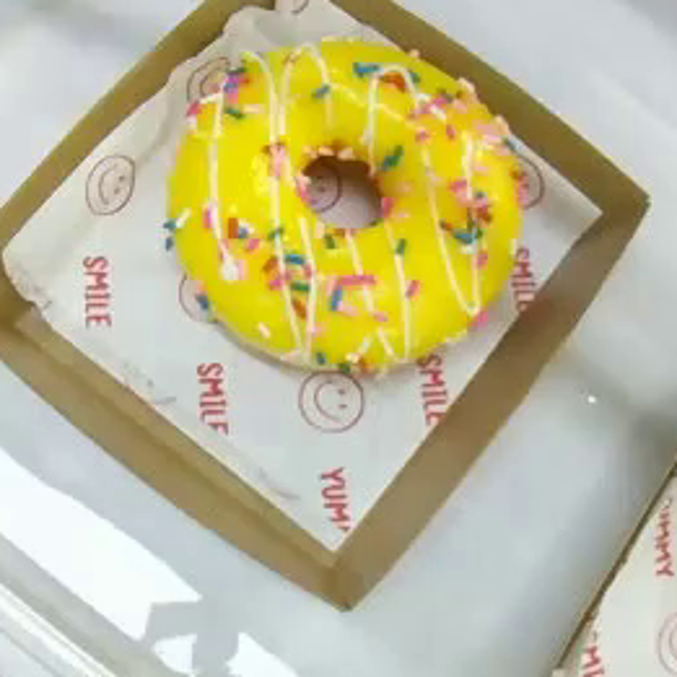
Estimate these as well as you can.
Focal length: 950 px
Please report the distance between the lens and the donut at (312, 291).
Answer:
23 centimetres
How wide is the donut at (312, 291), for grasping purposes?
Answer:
9 centimetres
